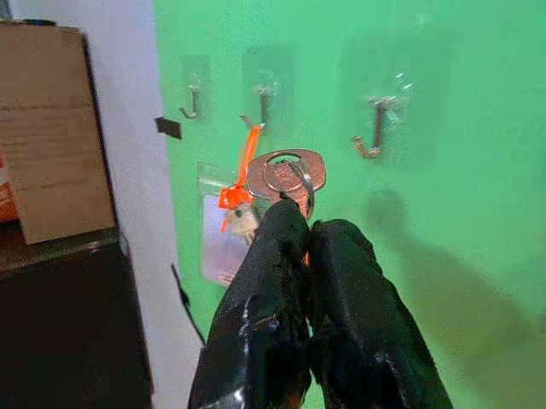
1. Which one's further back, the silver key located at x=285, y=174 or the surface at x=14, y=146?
surface at x=14, y=146
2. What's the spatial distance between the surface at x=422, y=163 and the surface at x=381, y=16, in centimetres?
6.4
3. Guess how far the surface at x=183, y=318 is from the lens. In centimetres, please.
48.1
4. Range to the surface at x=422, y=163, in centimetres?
14.1
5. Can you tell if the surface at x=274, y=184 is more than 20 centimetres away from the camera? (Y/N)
N.
